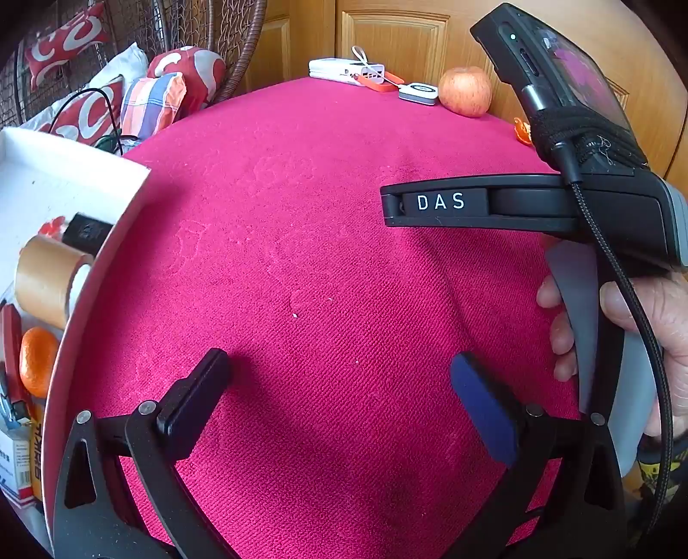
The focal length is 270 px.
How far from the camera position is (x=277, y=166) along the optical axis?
0.656 feet

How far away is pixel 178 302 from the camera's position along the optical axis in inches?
4.95

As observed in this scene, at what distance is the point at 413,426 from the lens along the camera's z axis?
0.09 meters

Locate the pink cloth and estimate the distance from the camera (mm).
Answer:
(322,258), 144 mm

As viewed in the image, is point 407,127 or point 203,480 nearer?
point 203,480

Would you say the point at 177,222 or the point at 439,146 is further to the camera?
the point at 439,146

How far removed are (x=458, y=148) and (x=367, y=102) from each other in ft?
0.53

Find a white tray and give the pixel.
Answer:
(64, 180)

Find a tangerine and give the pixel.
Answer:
[37, 361]

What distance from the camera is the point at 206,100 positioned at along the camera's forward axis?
1.055 ft

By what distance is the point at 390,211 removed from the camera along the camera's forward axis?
10.9cm

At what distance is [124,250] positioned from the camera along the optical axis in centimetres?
14.9

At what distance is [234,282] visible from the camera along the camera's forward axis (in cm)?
13.4

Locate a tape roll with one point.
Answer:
(48, 284)

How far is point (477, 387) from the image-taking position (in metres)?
0.08

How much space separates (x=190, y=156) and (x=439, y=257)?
25.8cm

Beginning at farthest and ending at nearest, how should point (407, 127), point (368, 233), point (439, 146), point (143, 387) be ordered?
point (407, 127), point (439, 146), point (368, 233), point (143, 387)

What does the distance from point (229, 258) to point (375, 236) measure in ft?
0.28

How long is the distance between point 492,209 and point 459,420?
0.08 metres

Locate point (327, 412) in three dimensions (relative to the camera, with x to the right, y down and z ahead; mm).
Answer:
(-5, 53, 97)

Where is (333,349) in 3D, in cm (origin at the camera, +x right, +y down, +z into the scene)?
(-0.3, 3.0, 11.3)
